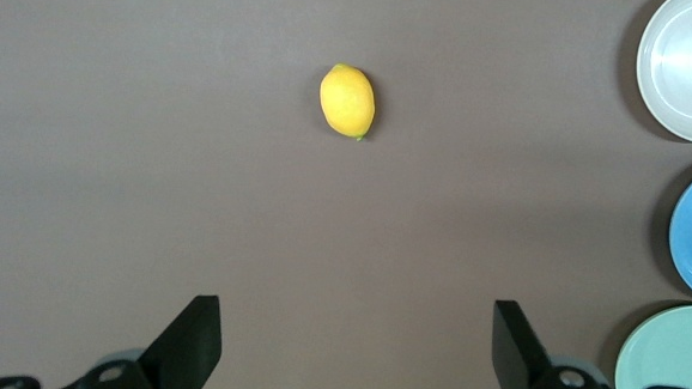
> Planning a pinch grasp: is the lemon at (347, 99) narrower than the 32 millimetres finger gap?
No.
